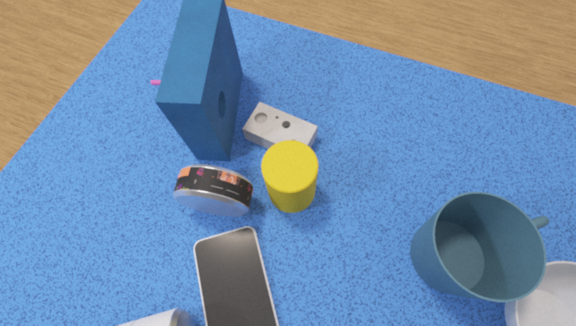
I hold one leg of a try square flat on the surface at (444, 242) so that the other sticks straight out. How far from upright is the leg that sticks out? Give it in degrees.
0 deg
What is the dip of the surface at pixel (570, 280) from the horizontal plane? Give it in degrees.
62 deg
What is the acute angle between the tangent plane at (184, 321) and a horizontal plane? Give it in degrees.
90 deg
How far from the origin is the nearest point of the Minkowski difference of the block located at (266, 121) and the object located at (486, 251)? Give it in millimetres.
158 millimetres
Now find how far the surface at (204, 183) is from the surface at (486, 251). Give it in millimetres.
318 millimetres
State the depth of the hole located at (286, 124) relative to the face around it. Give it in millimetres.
15 millimetres
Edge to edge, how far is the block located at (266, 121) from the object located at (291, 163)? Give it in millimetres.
9 millimetres
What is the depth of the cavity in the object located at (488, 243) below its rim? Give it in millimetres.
85 millimetres
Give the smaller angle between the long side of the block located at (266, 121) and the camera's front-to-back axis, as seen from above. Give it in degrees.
58 deg
